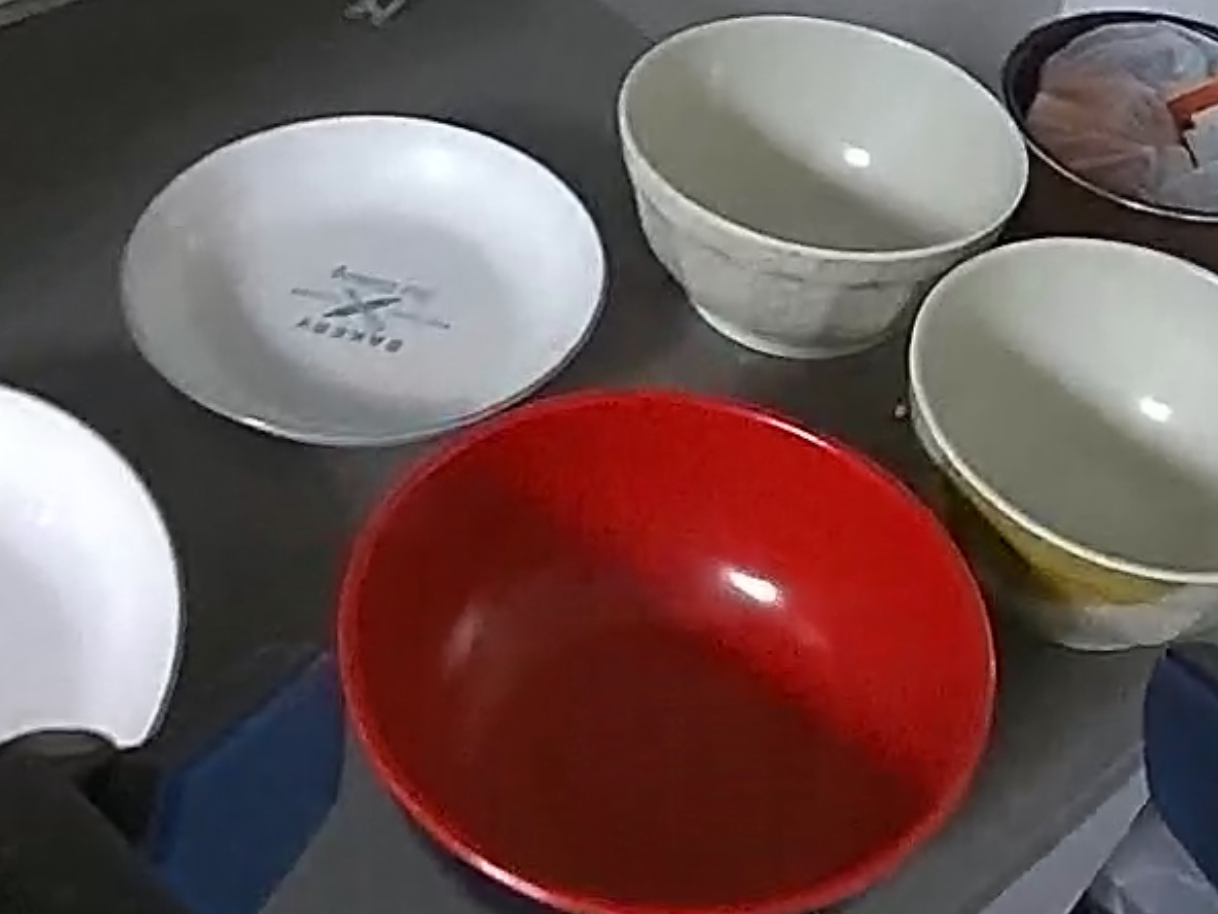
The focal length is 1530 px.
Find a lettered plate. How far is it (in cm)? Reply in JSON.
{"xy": [338, 278], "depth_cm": 57.5}
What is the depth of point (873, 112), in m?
0.634
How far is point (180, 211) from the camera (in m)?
0.558
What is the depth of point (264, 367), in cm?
53.4
